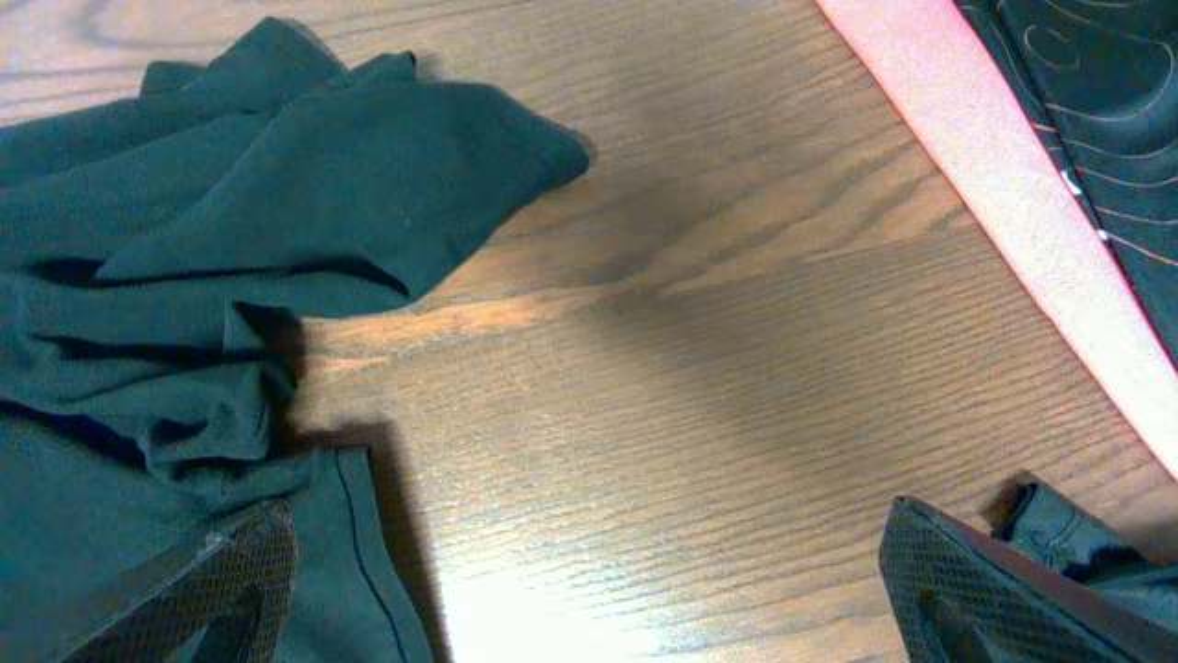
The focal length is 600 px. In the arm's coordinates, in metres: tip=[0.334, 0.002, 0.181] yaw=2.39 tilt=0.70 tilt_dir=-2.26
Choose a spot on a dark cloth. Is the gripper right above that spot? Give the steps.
Dark cloth: at (1081, 54)
Going straight down, the gripper lands at: (605, 511)
Gap right in the image ≈ 0.243 m
Gap up in the image ≈ 0.227 m
Image right, in the arm's axes = (cos(yaw), sin(yaw)) = (cos(2.39), sin(2.39)) = (-0.731, 0.683)
Image up, in the arm's axes = (-sin(yaw), cos(yaw)) = (-0.683, -0.731)
Move = gap right × image right + gap up × image up = 0.243 × (-0.731, 0.683) + 0.227 × (-0.683, -0.731) = (-0.333, 0.000) m
New position = tip + move = (0.334, 0.002) + (-0.333, 0.000) = (0.001, 0.002) m
Length of the move = √((-0.333)² + 0.000²) = 0.333 m
Lined up (within 0.02 m)? 0.333 ≥ 0.02, so no
